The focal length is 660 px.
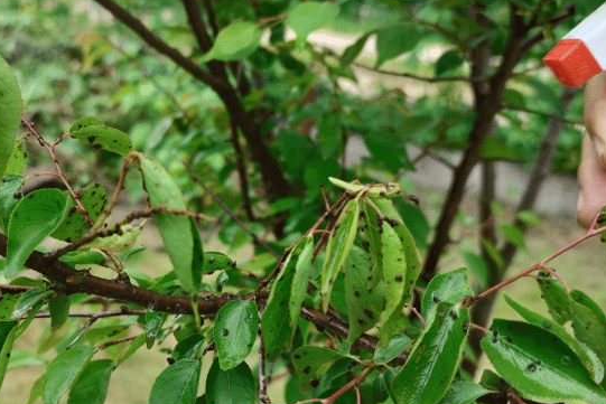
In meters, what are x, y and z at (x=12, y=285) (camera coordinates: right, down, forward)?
(-0.20, 0.06, 0.42)

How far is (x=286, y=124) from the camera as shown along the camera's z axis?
1.28 metres

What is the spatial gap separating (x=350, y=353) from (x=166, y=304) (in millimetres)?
126

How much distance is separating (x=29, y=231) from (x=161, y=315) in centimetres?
11

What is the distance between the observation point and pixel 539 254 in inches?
113

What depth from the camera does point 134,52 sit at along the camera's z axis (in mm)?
3254

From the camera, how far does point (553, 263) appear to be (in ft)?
8.23

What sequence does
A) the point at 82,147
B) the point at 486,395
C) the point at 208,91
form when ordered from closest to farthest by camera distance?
the point at 486,395
the point at 208,91
the point at 82,147

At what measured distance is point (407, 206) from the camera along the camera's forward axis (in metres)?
0.96

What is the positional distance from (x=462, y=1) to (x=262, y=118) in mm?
456

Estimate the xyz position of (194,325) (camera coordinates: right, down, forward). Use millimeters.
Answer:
(-74, 83, 436)

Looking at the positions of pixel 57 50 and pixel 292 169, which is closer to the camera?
pixel 292 169

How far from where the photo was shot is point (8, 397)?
2021mm

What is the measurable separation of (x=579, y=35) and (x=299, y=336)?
34 cm

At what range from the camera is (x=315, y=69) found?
5.50 feet

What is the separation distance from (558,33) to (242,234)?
2.06ft

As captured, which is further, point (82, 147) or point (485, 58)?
point (82, 147)

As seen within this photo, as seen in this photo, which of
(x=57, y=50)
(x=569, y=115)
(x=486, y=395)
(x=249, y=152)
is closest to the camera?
(x=486, y=395)

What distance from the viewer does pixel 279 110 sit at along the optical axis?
116 centimetres

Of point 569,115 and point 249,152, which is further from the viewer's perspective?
point 569,115

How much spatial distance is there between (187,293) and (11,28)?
4.06 metres

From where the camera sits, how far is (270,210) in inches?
41.8

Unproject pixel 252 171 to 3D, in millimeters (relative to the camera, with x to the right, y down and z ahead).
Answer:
(-107, -63, 1354)
